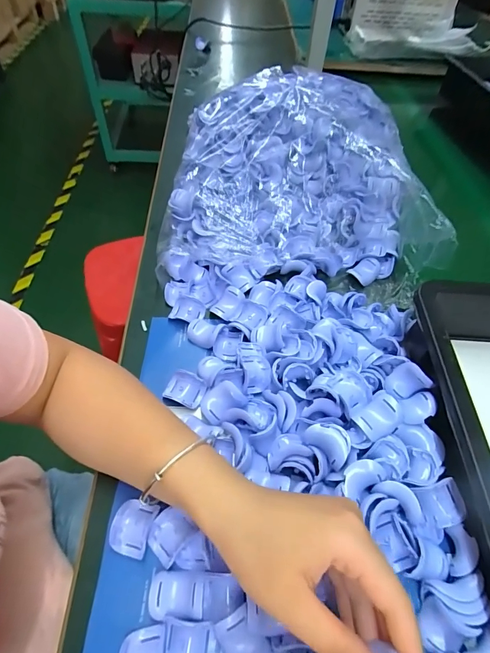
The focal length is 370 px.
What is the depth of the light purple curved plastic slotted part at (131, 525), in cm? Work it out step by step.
Opposite edges: (140, 498), (121, 555)
Physical size ~ 4.6 cm
Size in the image = sqrt((140 - 121)**2 + (555 - 498)**2) = 60 px
Depth = focal length * physical size / size in the image = 370 * 4.6 / 60 = 28.4 cm
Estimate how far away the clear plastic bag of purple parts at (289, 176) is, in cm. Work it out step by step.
Opposite edges: (157, 241), (457, 241)
Physical size ~ 41.4 cm
Size in the image = 457 - 157 = 300 px
Depth = focal length * physical size / size in the image = 370 * 41.4 / 300 = 51.1 cm
